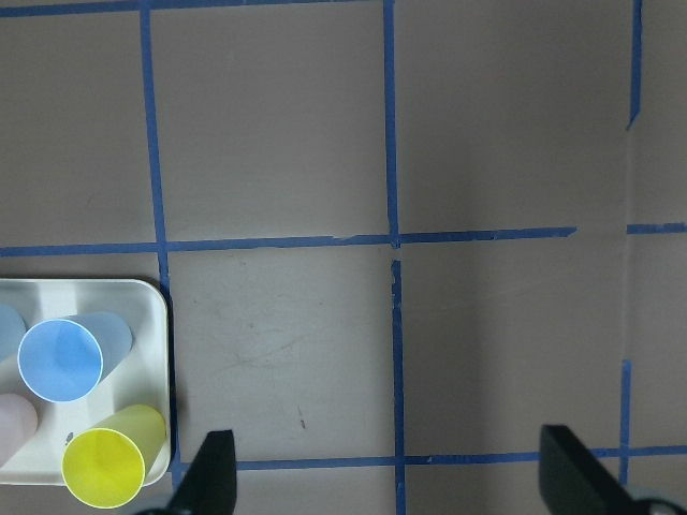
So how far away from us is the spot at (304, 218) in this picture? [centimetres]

50.7 centimetres

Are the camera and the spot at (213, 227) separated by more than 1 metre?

Nope

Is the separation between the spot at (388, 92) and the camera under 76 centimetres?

Yep

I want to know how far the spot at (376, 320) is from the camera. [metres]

0.518 metres

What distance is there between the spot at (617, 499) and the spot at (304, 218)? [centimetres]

42.2 centimetres

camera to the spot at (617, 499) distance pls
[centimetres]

10.9 centimetres

